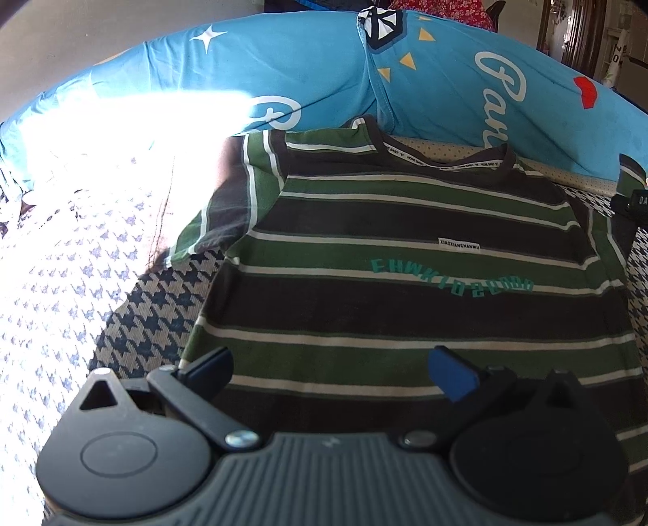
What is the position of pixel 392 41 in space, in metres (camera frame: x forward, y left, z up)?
(0.261, -0.070, 0.271)

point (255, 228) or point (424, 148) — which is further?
point (424, 148)

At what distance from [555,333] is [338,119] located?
12.33 inches

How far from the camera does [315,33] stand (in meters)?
0.260

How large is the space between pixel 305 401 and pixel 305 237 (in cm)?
12.8

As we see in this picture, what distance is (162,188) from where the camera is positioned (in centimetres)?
29.6

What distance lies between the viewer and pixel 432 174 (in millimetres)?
287

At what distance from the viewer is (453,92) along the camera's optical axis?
29.2 centimetres

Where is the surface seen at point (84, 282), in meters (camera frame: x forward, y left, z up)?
(0.220, 0.238, -0.003)

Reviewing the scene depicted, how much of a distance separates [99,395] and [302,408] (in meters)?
0.118

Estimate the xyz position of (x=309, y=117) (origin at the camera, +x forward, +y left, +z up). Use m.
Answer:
(0.319, 0.025, 0.191)

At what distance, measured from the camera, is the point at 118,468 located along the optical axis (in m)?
0.041

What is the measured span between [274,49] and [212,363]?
13.21 inches

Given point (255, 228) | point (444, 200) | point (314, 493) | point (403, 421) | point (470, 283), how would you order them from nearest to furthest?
point (314, 493) < point (403, 421) < point (470, 283) < point (255, 228) < point (444, 200)

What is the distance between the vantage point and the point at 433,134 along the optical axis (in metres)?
0.325

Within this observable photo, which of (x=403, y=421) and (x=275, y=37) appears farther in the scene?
(x=275, y=37)

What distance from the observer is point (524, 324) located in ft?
0.639

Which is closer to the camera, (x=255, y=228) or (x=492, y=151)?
(x=255, y=228)

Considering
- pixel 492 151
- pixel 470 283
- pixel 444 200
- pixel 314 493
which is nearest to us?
pixel 314 493

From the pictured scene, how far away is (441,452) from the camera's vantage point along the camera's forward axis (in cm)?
5.8

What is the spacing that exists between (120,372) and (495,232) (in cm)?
33.5

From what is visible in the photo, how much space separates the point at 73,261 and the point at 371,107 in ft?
1.241

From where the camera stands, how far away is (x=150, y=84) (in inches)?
10.73
